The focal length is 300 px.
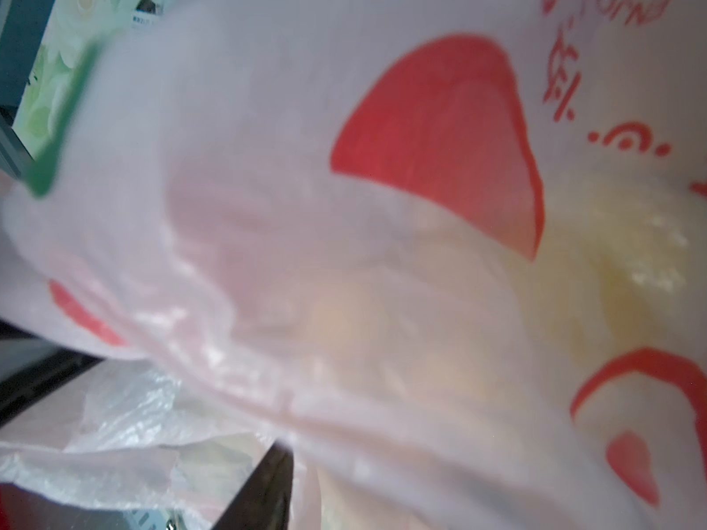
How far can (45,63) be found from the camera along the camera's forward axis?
0.956 ft

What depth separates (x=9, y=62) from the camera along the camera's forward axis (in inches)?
12.30

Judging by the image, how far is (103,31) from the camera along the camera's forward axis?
260mm

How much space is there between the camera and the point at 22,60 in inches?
12.10

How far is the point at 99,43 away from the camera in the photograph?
0.259 m

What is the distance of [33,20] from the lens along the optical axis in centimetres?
29.6

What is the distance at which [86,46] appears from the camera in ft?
0.872

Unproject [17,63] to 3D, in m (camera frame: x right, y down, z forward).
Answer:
(-0.327, -0.184, 0.309)

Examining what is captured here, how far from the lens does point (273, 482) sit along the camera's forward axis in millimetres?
74

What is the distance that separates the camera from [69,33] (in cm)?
27.7
